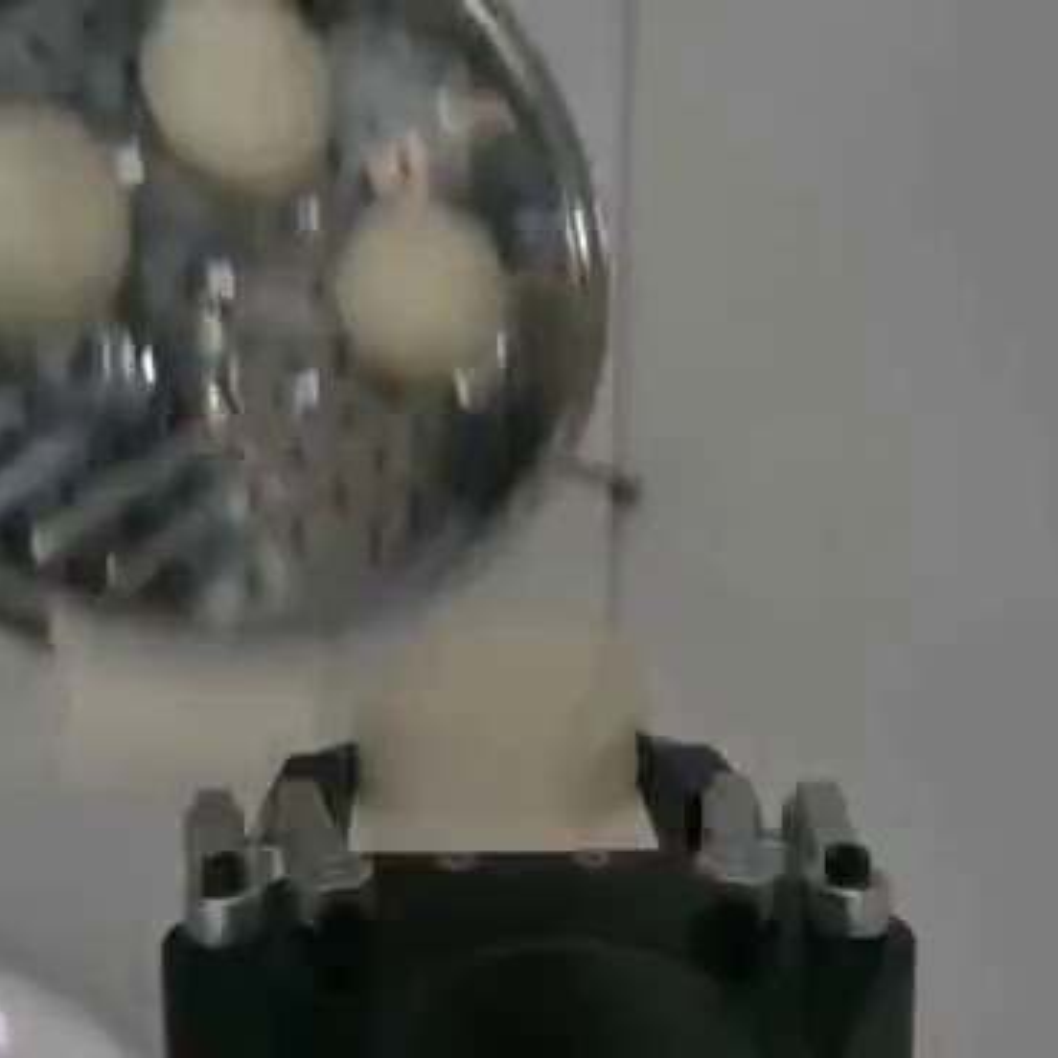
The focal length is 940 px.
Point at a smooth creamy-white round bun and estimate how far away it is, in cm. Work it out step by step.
Pixel: (7, 196)
Opposite edges: (10, 102), (10, 340)
Apparent span = 340 - 102 = 238 px
True span ~ 7.9 cm
Distance from the camera = focal length * true span / apparent span = 940 * 7.9 / 238 = 31.2 cm
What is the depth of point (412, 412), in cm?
39.5
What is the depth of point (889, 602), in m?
0.712
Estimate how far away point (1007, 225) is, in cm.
86.4
